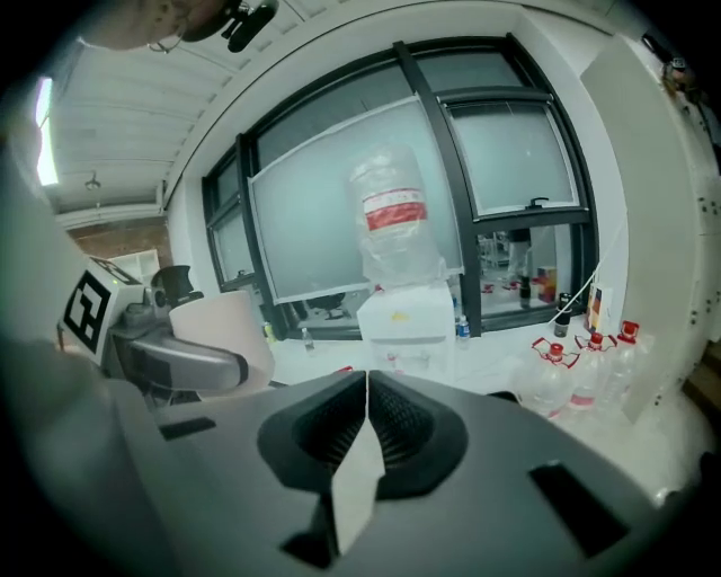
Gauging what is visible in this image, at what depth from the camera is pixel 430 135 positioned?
0.810m

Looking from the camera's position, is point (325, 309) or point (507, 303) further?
point (325, 309)

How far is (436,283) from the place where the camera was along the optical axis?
536mm

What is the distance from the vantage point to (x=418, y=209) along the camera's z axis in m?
0.463

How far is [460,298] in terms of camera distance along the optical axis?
1.054 m

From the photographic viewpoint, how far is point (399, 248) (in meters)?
0.487

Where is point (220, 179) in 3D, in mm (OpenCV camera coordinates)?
(-1872, -1417, 1592)

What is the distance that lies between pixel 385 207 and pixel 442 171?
746mm

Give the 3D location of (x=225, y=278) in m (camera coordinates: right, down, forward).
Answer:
(-1.755, -0.126, 1.811)

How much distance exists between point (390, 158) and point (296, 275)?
1212mm

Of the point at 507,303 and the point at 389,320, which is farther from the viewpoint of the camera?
the point at 507,303

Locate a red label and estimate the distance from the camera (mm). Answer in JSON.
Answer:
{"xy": [393, 213], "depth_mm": 455}

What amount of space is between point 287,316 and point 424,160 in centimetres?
173.9

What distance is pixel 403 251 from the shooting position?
1.607 feet

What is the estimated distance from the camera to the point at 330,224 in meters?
1.183

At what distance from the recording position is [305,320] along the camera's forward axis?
63.83 inches

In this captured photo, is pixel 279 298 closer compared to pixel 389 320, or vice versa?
pixel 389 320

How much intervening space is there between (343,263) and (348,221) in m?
0.301
